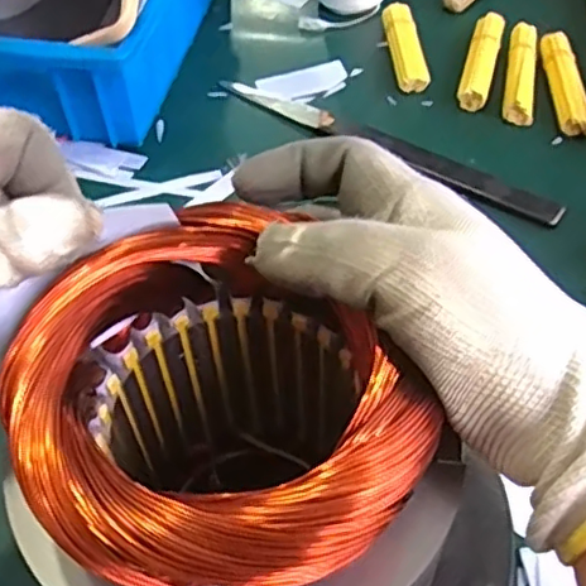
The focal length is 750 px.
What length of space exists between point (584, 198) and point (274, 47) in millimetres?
278

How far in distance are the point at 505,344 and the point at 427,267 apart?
0.028m

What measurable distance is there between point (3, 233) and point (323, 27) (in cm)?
47.0

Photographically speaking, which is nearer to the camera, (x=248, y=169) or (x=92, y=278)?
(x=92, y=278)

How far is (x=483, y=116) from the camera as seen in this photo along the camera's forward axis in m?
0.547

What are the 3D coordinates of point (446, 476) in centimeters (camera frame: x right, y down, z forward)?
(4.8, 5.8, 23.9)

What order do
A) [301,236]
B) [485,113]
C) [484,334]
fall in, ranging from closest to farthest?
[484,334]
[301,236]
[485,113]

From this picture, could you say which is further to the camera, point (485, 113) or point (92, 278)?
point (485, 113)

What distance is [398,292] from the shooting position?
20.2cm

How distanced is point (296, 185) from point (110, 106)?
0.294 m

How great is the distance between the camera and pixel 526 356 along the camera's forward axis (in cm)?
19.8

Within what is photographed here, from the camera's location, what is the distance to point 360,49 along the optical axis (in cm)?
60.8

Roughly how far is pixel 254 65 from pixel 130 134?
0.128 metres

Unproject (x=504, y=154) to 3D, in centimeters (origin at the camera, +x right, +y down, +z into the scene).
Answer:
(14.7, -9.6, 52.4)

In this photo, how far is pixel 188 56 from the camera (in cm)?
61.4

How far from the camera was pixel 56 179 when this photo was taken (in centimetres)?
24.6

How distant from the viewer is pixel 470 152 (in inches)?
20.77

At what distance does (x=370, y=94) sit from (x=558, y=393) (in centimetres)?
41.3

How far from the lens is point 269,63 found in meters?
0.603

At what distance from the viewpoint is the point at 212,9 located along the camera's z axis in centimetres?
65.7

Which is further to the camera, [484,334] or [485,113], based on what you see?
[485,113]

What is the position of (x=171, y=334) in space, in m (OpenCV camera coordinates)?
(-0.045, 0.015, 0.276)

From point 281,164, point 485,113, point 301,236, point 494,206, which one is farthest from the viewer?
point 485,113
